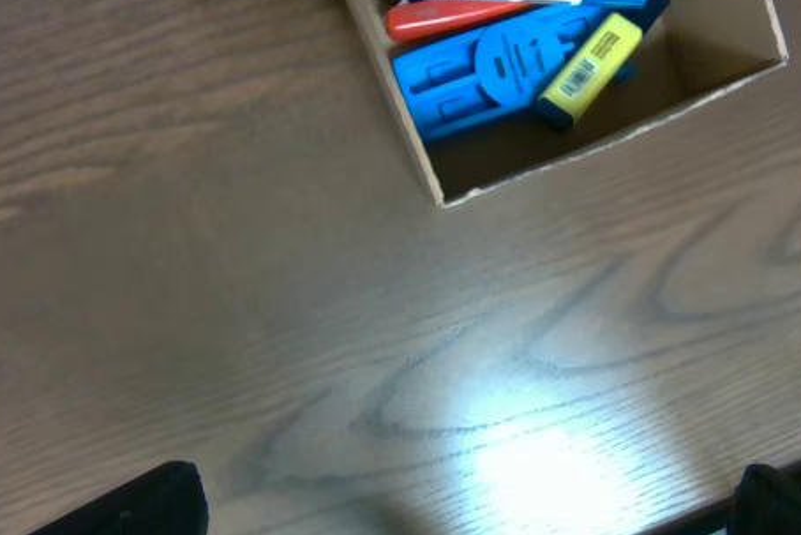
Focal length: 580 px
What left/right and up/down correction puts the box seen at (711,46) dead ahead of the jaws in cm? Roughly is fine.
15 cm right and 5 cm up should do it.
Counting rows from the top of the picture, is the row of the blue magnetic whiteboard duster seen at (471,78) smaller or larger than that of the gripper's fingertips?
The row number is smaller for the blue magnetic whiteboard duster seen at (471,78).
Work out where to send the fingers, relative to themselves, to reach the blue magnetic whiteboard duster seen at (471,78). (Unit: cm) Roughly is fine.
I'd say 1 cm right, 4 cm up and 29 cm forward.
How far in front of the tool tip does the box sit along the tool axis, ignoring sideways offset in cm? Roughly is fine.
Roughly 29 cm.
